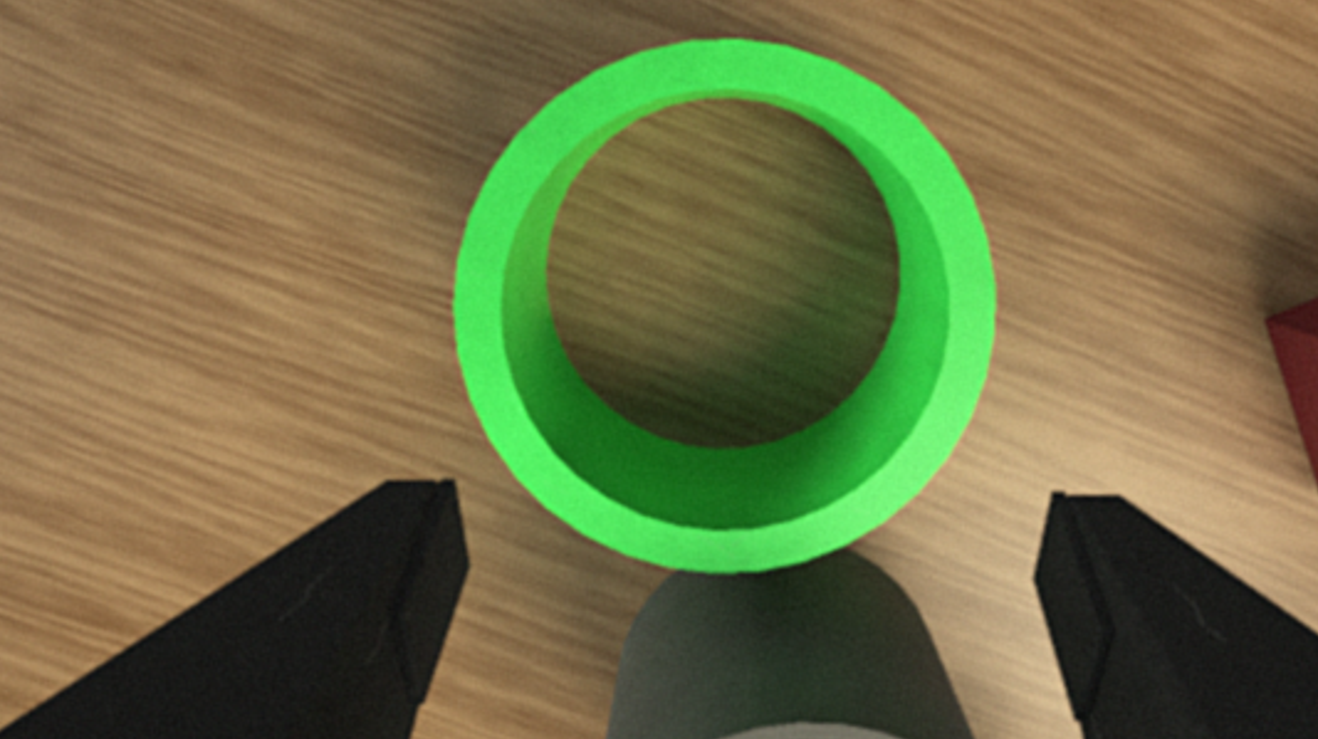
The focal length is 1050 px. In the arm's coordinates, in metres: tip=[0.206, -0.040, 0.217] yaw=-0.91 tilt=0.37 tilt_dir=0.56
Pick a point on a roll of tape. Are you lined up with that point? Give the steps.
Roll of tape: pixel (735, 485)
Where the gripper would land: (733, 323)
Gap right in the picture: about 0.001 m
Gap up in the picture: about -0.028 m
Picture right, in the arm's axes = (cos(yaw), sin(yaw)) = (cos(-0.91), sin(-0.91)) = (0.614, -0.790)
Picture up, in the arm's axes = (-sin(yaw), cos(yaw)) = (0.790, 0.614)
Move = gap right * picture right + gap up * picture up = 0.001 * (0.614, -0.790) + (-0.028) * (0.790, 0.614) = (-0.022, -0.018) m
Goal = tip + move = (0.206, -0.040) + (-0.022, -0.018) = (0.184, -0.058) m
Length of the move = sqrt((-0.022)^2 + (-0.018)^2) = 0.028 m
Lined up (within 0.02 m)? 0.028 >= 0.02, so no
